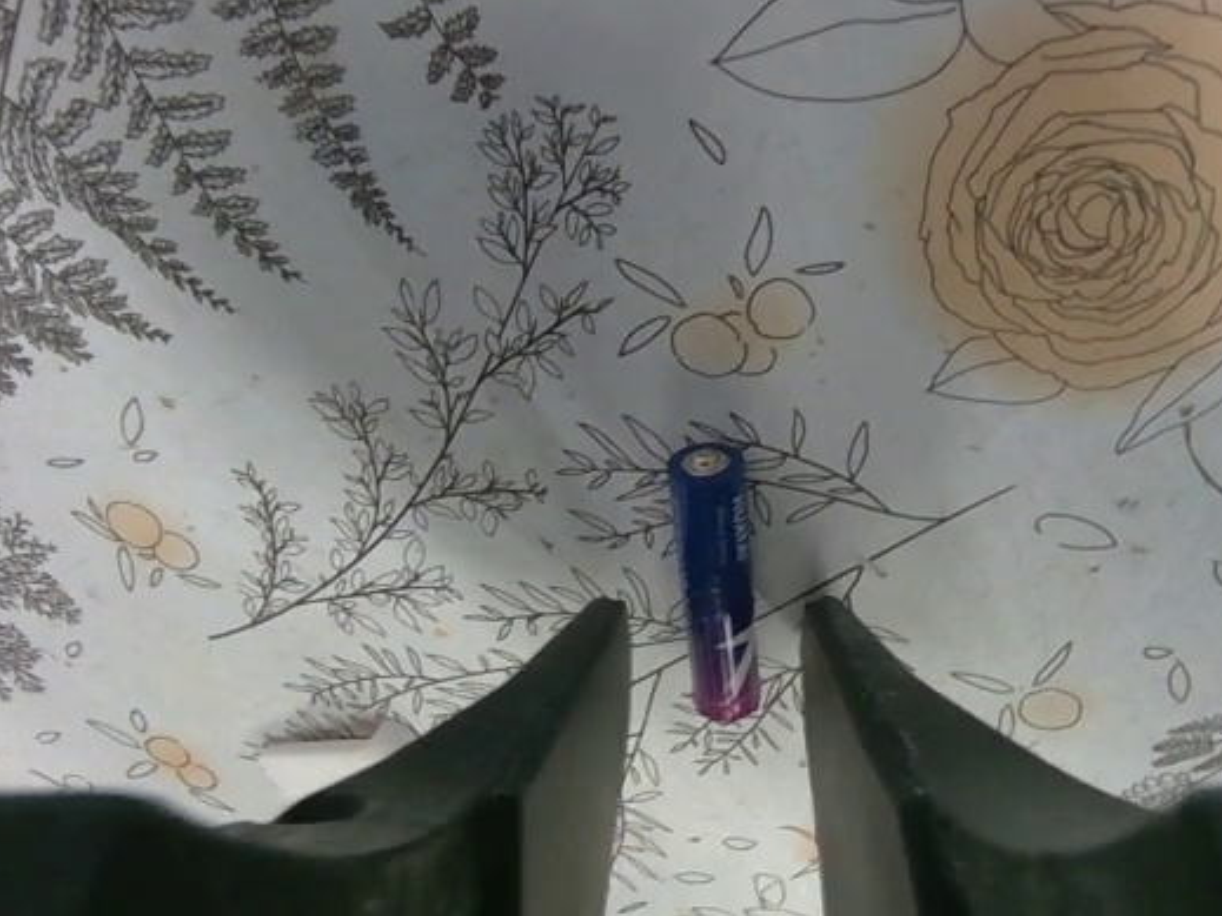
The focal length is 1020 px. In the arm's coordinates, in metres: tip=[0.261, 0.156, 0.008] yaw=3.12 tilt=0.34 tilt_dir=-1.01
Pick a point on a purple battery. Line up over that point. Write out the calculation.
Purple battery: at (712, 578)
Where the gripper would land: (715, 621)
Gap right in the picture ≈ 0.000 m
Gap up in the picture ≈ 0.009 m
Picture right, in the arm's axes = (cos(yaw), sin(yaw)) = (cos(3.12), sin(3.12)) = (-1.000, 0.022)
Picture up, in the arm's axes = (-sin(yaw), cos(yaw)) = (-0.022, -1.000)
Move = gap right · picture right + gap up · picture up = 0.000 · (-1.000, 0.022) + 0.009 · (-0.022, -1.000) = (0.000, -0.009) m
Target = tip + move = (0.261, 0.156) + (0.000, -0.009) = (0.261, 0.147) m
Distance to move = √(0.000² + (-0.009)²) = 0.009 m
Already lined up (within 0.02 m)? 0.009 < 0.02, so yes
